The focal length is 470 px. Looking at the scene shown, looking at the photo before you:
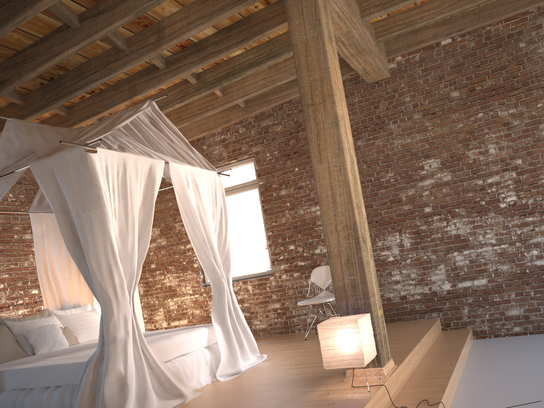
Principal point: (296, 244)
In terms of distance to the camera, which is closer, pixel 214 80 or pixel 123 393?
pixel 123 393

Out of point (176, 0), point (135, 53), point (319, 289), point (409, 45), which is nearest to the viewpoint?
point (176, 0)

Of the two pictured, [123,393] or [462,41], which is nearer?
[123,393]

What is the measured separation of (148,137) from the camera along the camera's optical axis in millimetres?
4778

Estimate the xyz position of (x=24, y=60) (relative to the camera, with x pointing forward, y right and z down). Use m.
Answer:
(4.59, -2.66, -1.80)

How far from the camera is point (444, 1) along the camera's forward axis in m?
5.16

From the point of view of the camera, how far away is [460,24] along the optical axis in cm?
565

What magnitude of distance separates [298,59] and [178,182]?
160 cm

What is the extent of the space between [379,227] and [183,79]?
10.3 feet

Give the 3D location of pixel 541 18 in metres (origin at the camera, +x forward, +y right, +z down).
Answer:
(5.34, 2.80, -2.57)

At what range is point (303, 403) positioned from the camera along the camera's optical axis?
3194 mm

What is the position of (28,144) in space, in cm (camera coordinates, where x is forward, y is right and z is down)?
(449, -256, -96)

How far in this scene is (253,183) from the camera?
7.05 metres

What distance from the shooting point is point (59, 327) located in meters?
5.18

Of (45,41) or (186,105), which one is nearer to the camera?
(45,41)

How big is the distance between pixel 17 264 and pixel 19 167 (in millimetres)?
2366

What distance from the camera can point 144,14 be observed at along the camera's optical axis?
447 centimetres

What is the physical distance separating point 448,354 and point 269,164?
3.71m

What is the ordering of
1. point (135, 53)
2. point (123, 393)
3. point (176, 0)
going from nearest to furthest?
point (123, 393) → point (176, 0) → point (135, 53)

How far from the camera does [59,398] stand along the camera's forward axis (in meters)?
3.63

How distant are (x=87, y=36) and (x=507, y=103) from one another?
4.56 m

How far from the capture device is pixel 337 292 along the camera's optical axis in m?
3.66

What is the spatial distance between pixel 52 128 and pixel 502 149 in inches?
191
